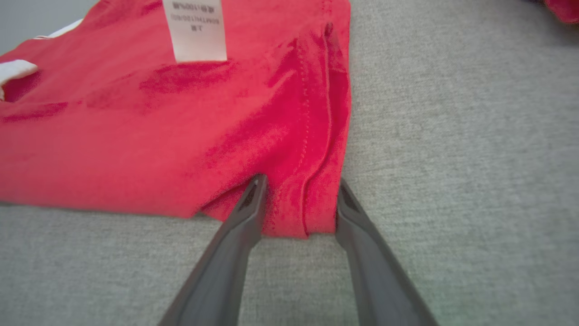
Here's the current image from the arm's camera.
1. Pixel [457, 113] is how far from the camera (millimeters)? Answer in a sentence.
The range from the camera to pixel [457, 113] is 101 millimeters.
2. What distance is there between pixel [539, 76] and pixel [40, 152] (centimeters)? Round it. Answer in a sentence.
distance from pixel [539, 76] to pixel [40, 152] is roughly 29 centimeters
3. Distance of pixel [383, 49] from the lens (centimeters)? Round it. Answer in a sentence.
The estimated depth of pixel [383, 49] from the camera is 13 centimeters.
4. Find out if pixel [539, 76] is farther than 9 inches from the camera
Nope
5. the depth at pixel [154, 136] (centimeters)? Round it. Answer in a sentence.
Along the camera's viewing axis, pixel [154, 136] is 13 centimeters out.
